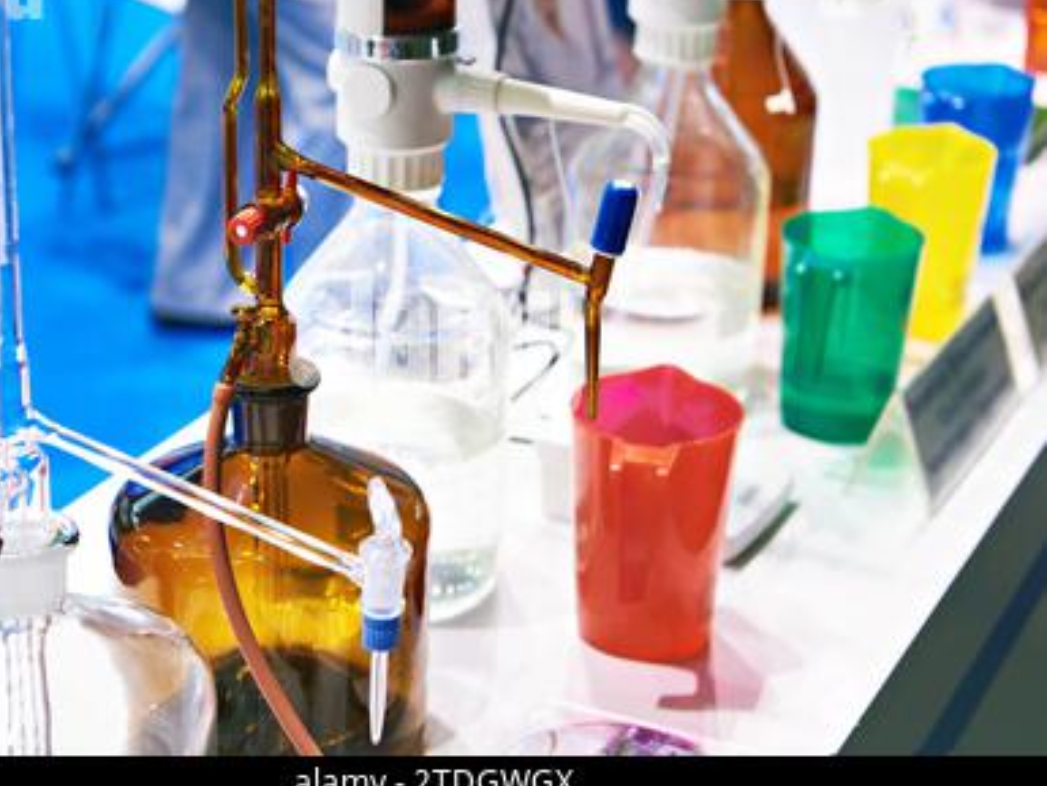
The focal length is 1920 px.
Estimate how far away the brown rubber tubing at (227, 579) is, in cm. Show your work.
Edge pixels: (215, 384), (303, 755)
Physical size ≈ 12.3 cm
Size in the image = sqrt((303 - 215)^2 + (755 - 384)^2) = 381 px
Distance = focal length * physical size / size in the image = 1920 * 12.3 / 381 = 62.0 cm
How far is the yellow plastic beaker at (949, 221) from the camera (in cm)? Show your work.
Edge pixels: (931, 124), (931, 343)
Physical size ≈ 12.8 cm
Size in the image = 343 - 124 = 219 px
Distance = focal length * physical size / size in the image = 1920 * 12.8 / 219 = 112.2 cm
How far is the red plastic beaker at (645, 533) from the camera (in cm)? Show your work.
Edge pixels: (658, 364), (658, 664)
Physical size ≈ 12.5 cm
Size in the image = 664 - 364 = 300 px
Distance = focal length * physical size / size in the image = 1920 * 12.5 / 300 = 80.0 cm
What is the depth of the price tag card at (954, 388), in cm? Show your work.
Edge pixels: (993, 298), (933, 505)
Physical size ≈ 11.4 cm
Size in the image = sqrt((993 - 933)^2 + (505 - 298)^2) = 216 px
Distance = focal length * physical size / size in the image = 1920 * 11.4 / 216 = 101.3 cm
